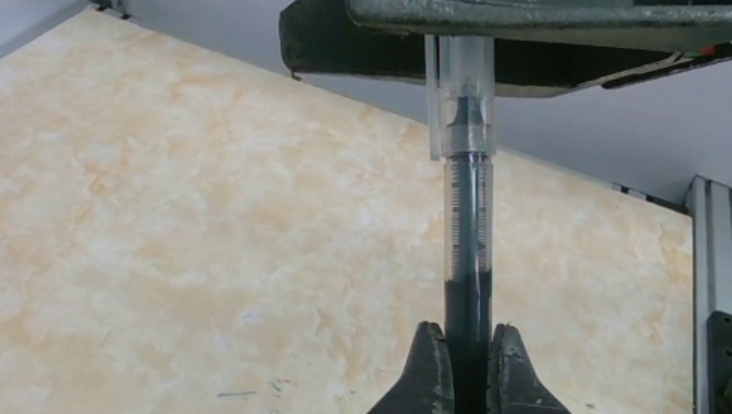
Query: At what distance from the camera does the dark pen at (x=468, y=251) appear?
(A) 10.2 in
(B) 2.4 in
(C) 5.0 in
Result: (C) 5.0 in
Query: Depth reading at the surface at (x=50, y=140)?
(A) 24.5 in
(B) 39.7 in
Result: (A) 24.5 in
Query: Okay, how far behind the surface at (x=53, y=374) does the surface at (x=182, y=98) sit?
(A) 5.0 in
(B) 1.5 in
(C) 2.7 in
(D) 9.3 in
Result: (D) 9.3 in
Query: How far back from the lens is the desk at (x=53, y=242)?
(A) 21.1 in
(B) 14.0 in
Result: (A) 21.1 in
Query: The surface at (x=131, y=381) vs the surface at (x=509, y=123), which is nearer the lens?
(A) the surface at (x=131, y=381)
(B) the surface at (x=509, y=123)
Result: (A) the surface at (x=131, y=381)
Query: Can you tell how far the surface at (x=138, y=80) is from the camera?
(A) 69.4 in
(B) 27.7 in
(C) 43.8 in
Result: (B) 27.7 in
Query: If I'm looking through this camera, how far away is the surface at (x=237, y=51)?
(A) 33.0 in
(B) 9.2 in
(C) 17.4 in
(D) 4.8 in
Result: (A) 33.0 in
